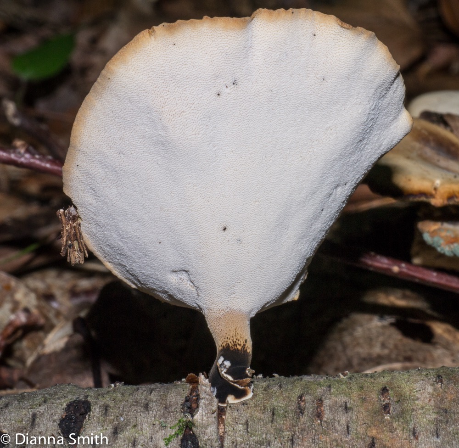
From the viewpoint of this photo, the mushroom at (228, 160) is 12.2 centimeters away.
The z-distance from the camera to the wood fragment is 13.9 centimeters.
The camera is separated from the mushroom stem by 13.5 centimeters.
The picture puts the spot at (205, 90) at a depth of 11.5 centimeters.
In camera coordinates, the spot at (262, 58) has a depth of 11.3 centimeters.
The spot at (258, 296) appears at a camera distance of 13.8 centimeters.
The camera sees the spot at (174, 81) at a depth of 11.4 centimeters.
